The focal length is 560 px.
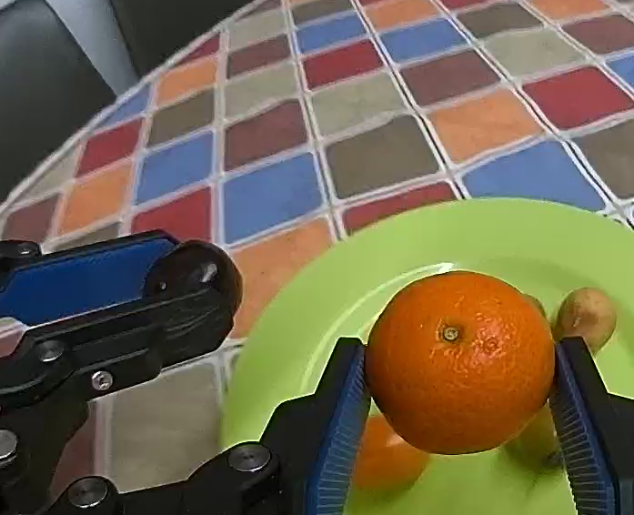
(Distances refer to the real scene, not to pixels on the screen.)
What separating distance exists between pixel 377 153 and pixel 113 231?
0.656 ft

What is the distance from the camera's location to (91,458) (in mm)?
267

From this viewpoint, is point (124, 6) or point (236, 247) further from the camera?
point (124, 6)

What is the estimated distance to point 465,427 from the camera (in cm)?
10.5

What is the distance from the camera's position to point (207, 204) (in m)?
0.382

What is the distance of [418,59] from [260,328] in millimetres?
284

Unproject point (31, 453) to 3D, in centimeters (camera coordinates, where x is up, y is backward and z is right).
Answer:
(-3.5, -8.8, -5.3)

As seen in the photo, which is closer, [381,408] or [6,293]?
[381,408]

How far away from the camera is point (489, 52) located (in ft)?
1.381

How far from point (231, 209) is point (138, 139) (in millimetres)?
168

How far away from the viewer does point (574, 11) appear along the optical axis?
43.9cm

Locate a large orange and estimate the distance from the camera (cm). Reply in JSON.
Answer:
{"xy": [460, 360], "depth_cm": 10.3}

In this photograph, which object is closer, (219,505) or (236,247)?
(219,505)

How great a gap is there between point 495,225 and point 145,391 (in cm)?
20.4

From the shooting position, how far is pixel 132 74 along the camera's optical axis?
40.91 inches

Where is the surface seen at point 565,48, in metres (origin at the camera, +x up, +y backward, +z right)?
(0.169, -0.397, 0.195)

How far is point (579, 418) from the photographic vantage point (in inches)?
3.50

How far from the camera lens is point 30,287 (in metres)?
0.144
